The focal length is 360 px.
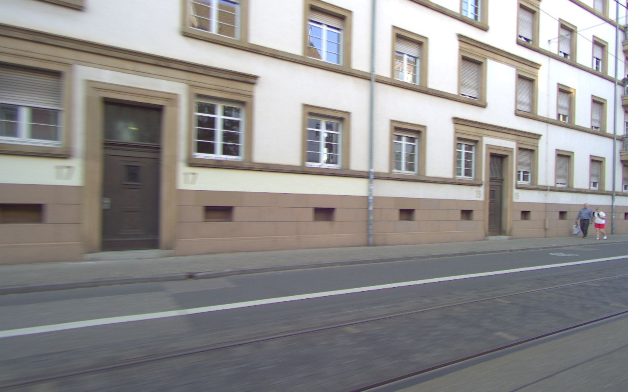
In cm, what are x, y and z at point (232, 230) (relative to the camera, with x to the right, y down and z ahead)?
(-224, 91, 1003)

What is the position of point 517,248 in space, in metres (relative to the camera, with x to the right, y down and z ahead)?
(7.25, 1.82, 12.87)

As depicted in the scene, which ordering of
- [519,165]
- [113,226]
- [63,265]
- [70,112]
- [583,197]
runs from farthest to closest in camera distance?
[583,197], [519,165], [113,226], [70,112], [63,265]

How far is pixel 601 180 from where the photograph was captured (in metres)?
20.9

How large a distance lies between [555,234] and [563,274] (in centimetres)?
1180

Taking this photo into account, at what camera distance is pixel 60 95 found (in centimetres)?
812

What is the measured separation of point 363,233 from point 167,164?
21.1 ft

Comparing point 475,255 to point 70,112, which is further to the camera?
point 475,255

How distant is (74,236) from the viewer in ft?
27.1

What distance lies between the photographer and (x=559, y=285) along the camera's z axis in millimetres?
6822

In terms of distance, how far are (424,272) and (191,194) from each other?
6041mm

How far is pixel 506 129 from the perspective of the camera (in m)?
16.1

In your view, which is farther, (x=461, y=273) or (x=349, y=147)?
(x=349, y=147)

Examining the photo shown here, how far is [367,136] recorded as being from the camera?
12354 mm

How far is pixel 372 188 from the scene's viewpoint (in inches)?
492

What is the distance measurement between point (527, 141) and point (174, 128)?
1573 centimetres

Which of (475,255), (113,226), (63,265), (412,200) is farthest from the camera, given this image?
(412,200)

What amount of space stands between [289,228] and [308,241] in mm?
733

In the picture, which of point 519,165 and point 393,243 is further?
point 519,165

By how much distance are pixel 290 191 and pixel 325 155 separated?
12.4 ft

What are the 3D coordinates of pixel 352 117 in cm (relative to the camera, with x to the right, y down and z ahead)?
(129, -248, 1206)

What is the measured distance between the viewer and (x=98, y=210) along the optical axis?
873 cm

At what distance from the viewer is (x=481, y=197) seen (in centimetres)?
1541
